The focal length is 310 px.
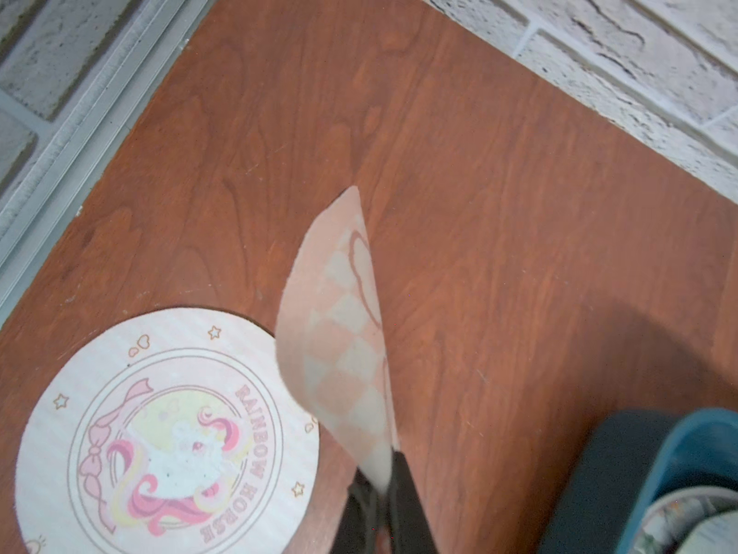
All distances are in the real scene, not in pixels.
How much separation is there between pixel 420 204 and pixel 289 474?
20.8 centimetres

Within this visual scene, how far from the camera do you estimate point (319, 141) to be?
0.813ft

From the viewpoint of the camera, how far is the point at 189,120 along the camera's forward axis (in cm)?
23.9

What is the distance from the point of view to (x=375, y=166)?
0.251 meters

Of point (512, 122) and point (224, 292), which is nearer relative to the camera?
point (224, 292)

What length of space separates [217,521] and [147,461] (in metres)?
0.057

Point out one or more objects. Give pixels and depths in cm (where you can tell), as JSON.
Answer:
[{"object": "pink checked coaster", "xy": [340, 325]}, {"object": "metal rail", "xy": [68, 158], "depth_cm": 22.8}, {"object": "unicorn coaster", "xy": [163, 432], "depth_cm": 20.6}, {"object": "reddish wood worktop", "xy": [522, 216], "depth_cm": 26.3}, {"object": "teal box", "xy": [714, 446], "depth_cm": 22.1}]

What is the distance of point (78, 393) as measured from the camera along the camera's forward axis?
0.204m

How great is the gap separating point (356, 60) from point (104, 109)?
18.9 cm

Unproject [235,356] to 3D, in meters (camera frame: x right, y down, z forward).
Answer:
(-0.091, 0.051, 0.216)

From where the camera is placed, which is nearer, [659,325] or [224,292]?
[224,292]

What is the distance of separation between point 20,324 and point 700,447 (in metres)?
0.495

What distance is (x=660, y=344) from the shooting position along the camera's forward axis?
0.264 metres

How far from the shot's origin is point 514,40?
28.7 cm

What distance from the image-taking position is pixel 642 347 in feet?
0.855

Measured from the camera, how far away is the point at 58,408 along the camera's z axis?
20.1 cm

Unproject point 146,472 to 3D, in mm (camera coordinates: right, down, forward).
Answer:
(-141, 117, 202)

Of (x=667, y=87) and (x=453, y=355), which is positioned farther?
(x=667, y=87)
